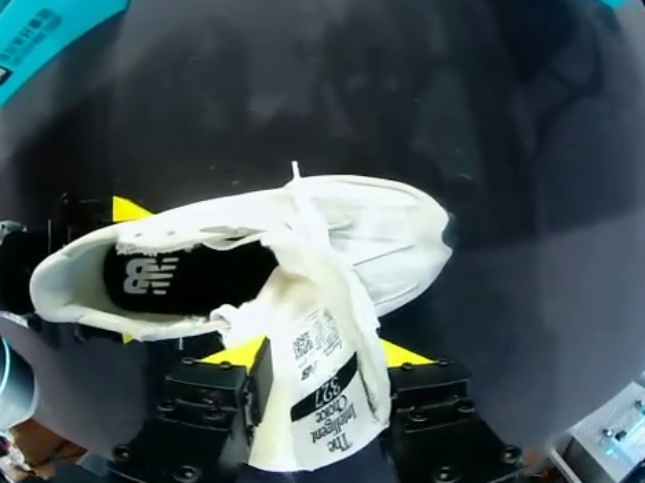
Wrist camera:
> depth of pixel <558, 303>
0.221 m
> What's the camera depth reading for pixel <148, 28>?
0.210 m
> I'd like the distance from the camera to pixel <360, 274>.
0.161 m
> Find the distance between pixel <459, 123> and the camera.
0.210 m
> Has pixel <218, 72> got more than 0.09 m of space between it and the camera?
yes
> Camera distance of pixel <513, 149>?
0.209 m
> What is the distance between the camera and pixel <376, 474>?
0.249 m
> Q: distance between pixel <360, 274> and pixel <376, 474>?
0.268 m
